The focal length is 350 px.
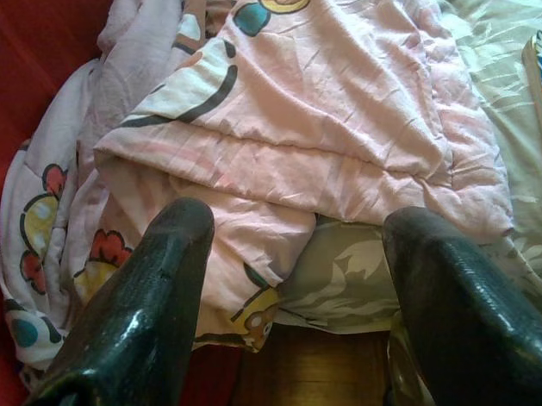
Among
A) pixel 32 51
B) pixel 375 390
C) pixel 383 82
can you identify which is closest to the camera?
pixel 383 82

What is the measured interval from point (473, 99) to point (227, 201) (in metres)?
0.242

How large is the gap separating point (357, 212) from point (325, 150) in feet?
0.199

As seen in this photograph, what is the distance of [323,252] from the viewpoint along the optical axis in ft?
1.062

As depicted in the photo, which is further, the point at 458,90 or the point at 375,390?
the point at 375,390

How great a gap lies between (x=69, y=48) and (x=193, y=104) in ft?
0.775

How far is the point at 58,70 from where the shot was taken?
420 millimetres

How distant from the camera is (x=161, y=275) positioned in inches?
2.50

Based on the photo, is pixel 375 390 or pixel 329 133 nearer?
pixel 329 133

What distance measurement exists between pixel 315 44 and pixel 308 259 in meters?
0.210

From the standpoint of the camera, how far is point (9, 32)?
0.344m

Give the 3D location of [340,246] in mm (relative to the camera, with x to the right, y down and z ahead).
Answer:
(64, 41, 320)

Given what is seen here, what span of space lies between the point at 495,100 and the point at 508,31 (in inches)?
3.60

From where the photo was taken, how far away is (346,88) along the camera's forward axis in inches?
12.46

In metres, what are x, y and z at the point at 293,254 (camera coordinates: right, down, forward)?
(0.020, 0.046, 0.309)

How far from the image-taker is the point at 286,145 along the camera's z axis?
12.25 inches

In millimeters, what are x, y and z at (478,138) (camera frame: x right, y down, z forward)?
(176, -55, 288)

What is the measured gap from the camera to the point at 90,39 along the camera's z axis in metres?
0.463

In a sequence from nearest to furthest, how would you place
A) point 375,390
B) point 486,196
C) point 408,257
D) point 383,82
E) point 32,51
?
point 408,257, point 486,196, point 383,82, point 32,51, point 375,390

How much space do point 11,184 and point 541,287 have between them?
0.521 m

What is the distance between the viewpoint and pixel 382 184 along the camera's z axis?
29.0 centimetres

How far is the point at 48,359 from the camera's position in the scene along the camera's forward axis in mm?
321

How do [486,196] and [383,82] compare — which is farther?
[383,82]
